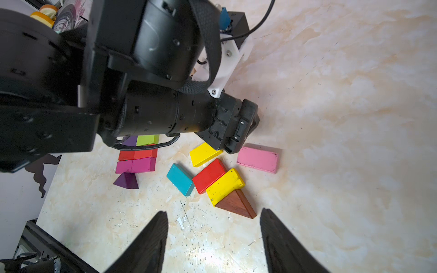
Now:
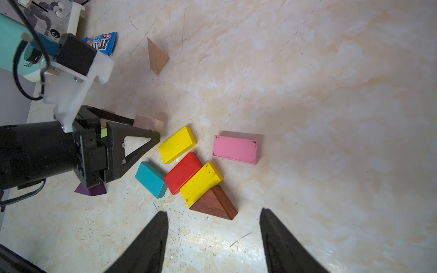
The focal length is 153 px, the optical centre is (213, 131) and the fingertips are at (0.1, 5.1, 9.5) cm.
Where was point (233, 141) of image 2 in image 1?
[256, 152]
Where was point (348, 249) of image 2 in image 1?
[359, 258]
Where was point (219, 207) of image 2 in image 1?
[241, 206]
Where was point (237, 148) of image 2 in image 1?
[259, 158]
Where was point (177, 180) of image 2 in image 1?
[204, 181]
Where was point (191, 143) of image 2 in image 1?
[218, 151]
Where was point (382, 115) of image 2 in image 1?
[391, 140]
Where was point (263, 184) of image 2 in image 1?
[281, 192]
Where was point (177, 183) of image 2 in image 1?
[204, 184]
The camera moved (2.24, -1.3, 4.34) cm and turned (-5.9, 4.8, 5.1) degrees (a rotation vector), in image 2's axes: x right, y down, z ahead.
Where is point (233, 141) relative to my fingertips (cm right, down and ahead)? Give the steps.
Match in image 1: (256, 152)
Lens distortion: small
Without the rotation = (256, 152) rotated by (5.9, -4.8, -5.1) degrees = (243, 133)
Disparity in x = 243 − 233 = 10 px
Pixels from centre = 243 − 213 = 30 px
Depth = (focal length × move right − pixels from centre × move ahead) / disparity = (153 × 2.24 − 30 × 4.34) / 10 = (342.72 − 130.2) / 10 = 212.52 / 10 = 21.3 cm
Right of the camera = (x − centre x) × depth / focal length = (233 − 213) × 21.3 / 153 = 2.8 cm
Down from the camera = (y − centre y) × depth / focal length = (141 − 131) × 21.3 / 153 = 1.4 cm
From the fingertips = (right, down, depth) − fingertips = (2.8, 1.4, 21.3) − (0.1, 5.1, 9.5) = (2.7, -3.7, 11.8) cm
If I closed now, would that point be between the fingertips? no
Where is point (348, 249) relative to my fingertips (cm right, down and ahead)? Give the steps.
Match in image 1: (359, 258)
Lens distortion: small
Without the rotation = (359, 258) rotated by (5.9, -4.8, -5.1) degrees = (336, 215)
Disparity in y = 215 − 249 = -34 px
Pixels from centre = 215 − 131 = 84 px
Depth = (focal length × move down − pixels from centre × move ahead) / disparity = (153 × (-1.3) − 84 × 4.34) / (-34) = (-198.9 − 364.56) / (-34) = -563.46 / (-34) = 16.6 cm
Right of the camera ≈ 14.7 cm
Down from the camera ≈ 12.0 cm
From the fingertips = (right, down, depth) − fingertips = (14.7, 12.0, 16.6) − (0.1, 5.1, 9.5) = (14.6, 6.9, 7.1) cm
If I closed now, would that point be between the fingertips? no
